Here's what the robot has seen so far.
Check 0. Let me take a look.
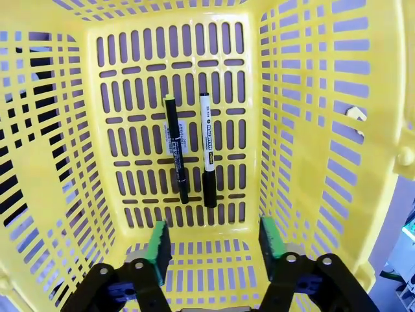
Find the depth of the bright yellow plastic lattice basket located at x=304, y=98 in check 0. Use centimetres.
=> 15.6 cm
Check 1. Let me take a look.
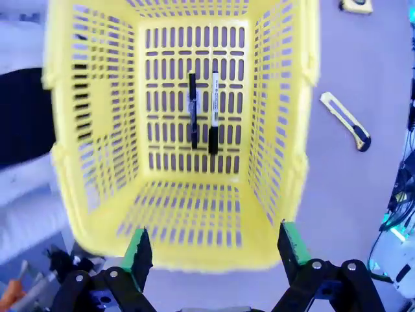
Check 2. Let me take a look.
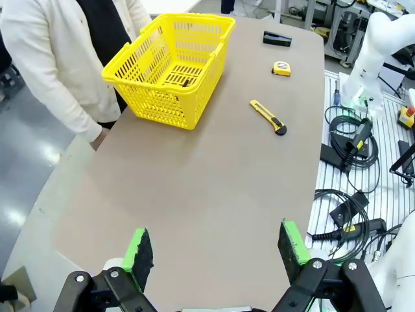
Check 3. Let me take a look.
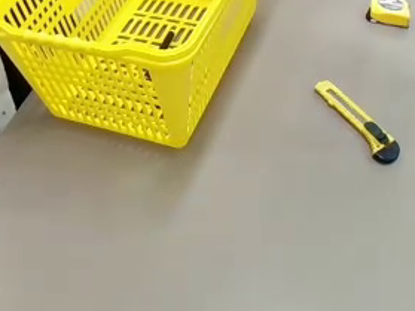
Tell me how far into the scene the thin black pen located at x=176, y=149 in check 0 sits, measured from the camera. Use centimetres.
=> 25.5 cm
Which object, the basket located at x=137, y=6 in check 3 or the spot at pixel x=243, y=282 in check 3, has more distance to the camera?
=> the basket located at x=137, y=6 in check 3
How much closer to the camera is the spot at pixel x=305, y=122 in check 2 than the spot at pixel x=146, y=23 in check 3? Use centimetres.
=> 14.3 cm
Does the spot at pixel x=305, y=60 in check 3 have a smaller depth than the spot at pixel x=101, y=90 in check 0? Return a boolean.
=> false
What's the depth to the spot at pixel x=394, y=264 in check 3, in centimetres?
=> 54.5 cm
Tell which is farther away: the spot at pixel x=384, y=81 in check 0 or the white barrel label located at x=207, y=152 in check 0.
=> the white barrel label located at x=207, y=152 in check 0
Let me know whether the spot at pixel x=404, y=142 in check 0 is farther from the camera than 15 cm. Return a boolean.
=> false
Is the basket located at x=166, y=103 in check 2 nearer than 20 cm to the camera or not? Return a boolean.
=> false
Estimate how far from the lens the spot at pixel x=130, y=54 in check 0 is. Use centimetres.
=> 22.8 cm
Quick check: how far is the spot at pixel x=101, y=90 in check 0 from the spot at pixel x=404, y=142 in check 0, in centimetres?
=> 27.2 cm
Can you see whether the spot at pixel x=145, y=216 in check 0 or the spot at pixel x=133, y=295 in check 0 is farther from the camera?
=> the spot at pixel x=145, y=216 in check 0
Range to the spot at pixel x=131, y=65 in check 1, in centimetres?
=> 34.0 cm
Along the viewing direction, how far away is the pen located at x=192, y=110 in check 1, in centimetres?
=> 36.9 cm
